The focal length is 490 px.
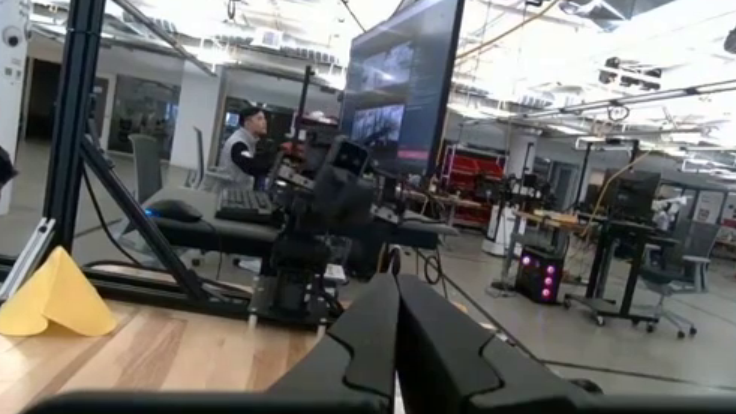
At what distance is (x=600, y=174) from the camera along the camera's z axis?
5572mm

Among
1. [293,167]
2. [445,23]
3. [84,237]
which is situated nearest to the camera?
[293,167]

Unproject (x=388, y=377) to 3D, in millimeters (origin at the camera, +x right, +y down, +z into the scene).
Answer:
(3, 22, 63)

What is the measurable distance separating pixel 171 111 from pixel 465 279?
3627mm

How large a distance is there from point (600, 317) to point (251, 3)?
4.79 m

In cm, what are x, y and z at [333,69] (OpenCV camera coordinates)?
(-38.6, -150.7, 536.3)

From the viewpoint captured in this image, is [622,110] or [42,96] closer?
[42,96]

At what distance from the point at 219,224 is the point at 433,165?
0.51 meters

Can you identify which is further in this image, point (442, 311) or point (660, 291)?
point (660, 291)

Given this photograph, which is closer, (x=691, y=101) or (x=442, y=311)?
(x=442, y=311)

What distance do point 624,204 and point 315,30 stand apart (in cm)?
365.5

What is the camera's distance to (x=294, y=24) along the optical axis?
5287 millimetres

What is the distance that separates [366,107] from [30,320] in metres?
1.01

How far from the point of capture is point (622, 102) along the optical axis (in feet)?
17.64

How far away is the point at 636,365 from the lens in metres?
3.59

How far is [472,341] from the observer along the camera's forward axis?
73 millimetres

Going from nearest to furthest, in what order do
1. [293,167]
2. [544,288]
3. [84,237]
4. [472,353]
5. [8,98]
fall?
[472,353], [293,167], [84,237], [8,98], [544,288]

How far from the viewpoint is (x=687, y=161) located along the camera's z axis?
18.003 ft

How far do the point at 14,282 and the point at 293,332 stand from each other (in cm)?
38.8

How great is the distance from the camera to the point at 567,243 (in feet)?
16.95

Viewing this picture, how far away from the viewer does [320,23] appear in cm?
529.8

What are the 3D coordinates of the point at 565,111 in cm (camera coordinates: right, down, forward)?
(218.2, -105.0, 546.8)

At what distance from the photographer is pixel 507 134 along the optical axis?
18.606 feet
